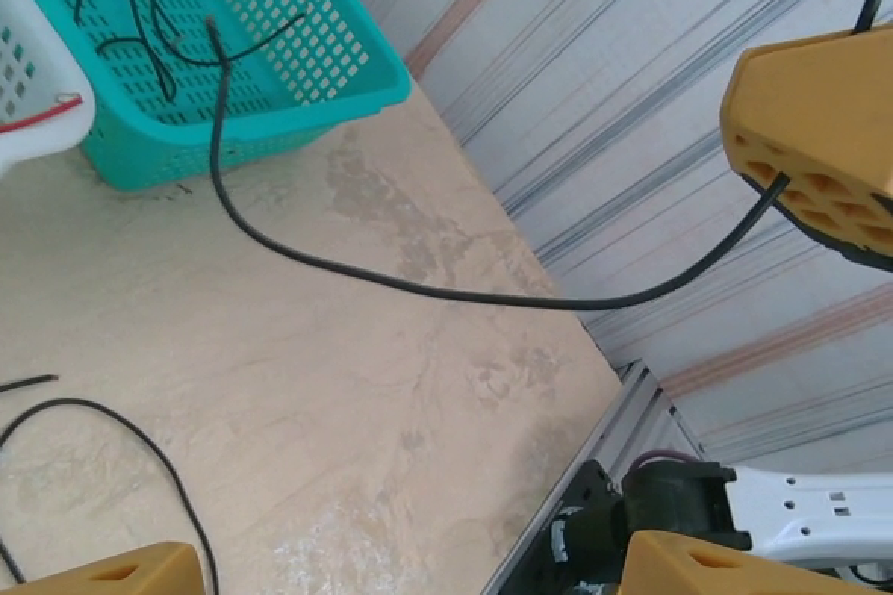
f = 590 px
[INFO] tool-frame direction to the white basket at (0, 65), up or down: up
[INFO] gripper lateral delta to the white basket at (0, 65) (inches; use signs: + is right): -8.3
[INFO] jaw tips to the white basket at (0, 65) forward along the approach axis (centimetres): 26.3
